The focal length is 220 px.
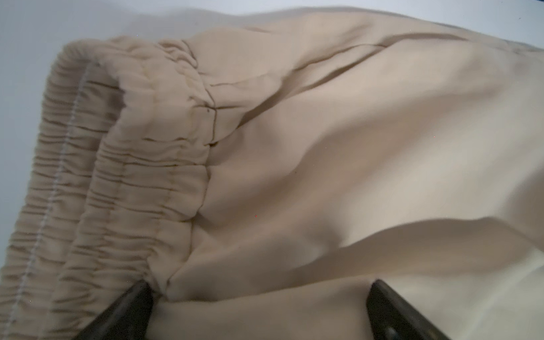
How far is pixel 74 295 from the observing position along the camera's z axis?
0.076 m

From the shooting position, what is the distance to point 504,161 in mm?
159

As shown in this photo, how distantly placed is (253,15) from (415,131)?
11.3cm

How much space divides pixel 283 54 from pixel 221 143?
58 millimetres

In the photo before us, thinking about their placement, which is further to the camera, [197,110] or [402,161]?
[402,161]

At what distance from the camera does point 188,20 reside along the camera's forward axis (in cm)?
11.5

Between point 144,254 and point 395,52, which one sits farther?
point 395,52

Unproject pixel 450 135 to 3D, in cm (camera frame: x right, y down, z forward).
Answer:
(10.7, -2.0, 14.3)

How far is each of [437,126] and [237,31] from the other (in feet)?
0.420

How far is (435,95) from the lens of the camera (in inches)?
5.96

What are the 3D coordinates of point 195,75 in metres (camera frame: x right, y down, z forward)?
(-0.037, -0.042, 0.104)

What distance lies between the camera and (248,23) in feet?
0.408

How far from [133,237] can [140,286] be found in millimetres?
19

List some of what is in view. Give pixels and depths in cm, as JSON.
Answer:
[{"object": "gathered waistband", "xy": [113, 193], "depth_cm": 8.2}]

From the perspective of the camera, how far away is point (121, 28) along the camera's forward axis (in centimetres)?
10.5

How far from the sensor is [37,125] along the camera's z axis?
9.2 cm

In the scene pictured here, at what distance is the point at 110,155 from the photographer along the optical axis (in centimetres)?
8.0

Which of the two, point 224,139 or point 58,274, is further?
point 224,139
